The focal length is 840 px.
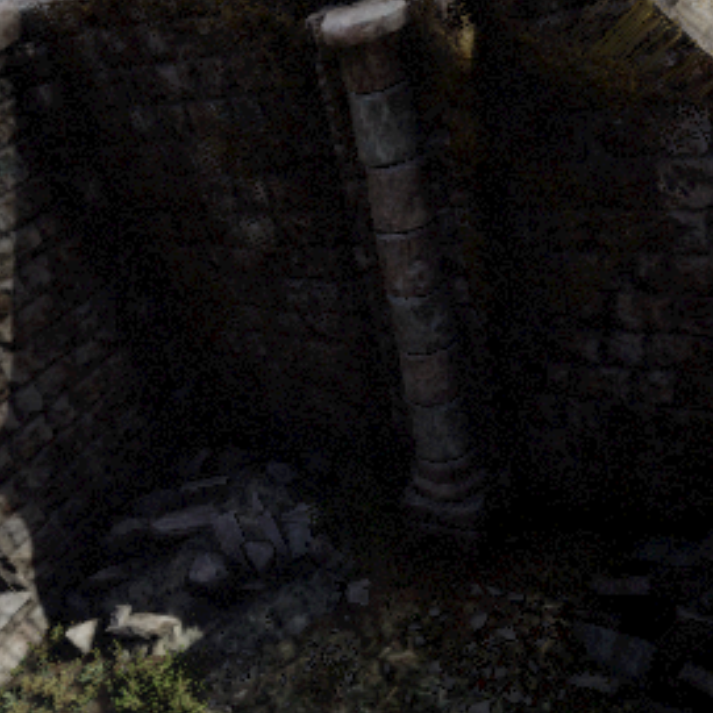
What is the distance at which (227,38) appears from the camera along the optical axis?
8234 mm

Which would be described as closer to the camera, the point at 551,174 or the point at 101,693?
the point at 551,174

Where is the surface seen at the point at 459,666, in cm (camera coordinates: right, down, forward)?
(109, 334, 880)

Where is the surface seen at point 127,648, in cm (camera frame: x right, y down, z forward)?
(-280, 359, 1004)

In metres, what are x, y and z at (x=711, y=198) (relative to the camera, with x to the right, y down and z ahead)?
(2.93, -1.28, 7.09)

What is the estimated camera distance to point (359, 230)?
8501mm

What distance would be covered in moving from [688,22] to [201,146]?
5.02 m

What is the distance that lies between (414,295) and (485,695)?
4.17 metres

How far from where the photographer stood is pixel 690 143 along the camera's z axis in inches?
274

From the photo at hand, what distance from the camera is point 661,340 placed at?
798cm

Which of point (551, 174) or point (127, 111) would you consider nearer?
point (551, 174)

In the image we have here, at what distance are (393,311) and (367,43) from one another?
2.68m

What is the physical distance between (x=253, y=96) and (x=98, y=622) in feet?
21.5

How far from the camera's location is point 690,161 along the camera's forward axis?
277 inches

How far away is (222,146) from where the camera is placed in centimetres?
905

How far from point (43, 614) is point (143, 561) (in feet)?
4.63

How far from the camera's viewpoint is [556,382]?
28.9 ft

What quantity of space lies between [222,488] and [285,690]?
290 cm

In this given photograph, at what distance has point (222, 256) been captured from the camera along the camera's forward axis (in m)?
10.1

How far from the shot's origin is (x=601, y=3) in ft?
21.9
